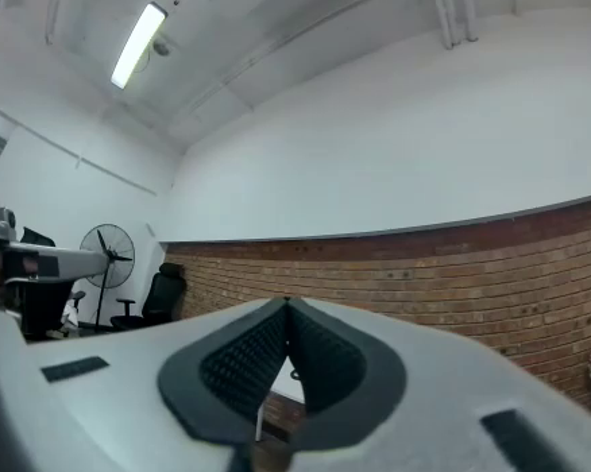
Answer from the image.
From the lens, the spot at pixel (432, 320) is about 0.91 metres away.
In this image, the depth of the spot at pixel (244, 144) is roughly 2.03 metres.
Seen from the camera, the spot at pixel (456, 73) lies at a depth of 0.88 metres.
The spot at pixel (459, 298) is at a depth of 0.86 metres.
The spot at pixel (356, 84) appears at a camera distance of 1.35 metres.
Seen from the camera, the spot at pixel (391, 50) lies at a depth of 1.21 metres.
